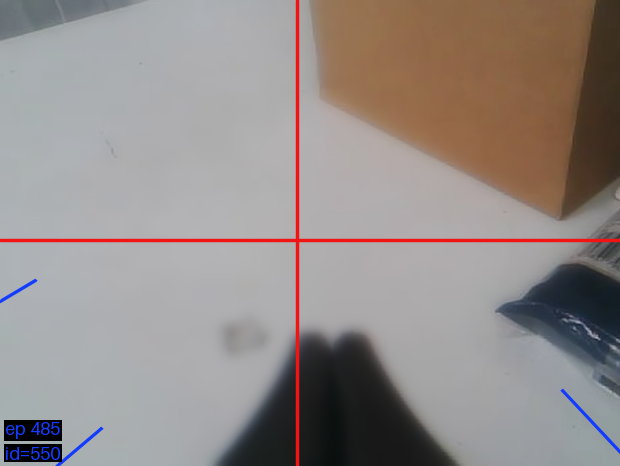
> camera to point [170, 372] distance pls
Approx. 31.3 cm
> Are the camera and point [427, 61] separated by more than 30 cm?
Yes
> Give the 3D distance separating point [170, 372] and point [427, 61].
Approx. 21.6 cm
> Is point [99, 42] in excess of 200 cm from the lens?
No
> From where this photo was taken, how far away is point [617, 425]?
Approx. 26.4 cm
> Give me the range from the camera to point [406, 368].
Approx. 29.6 cm
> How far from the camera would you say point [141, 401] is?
Approx. 30.2 cm
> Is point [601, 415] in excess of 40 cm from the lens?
No
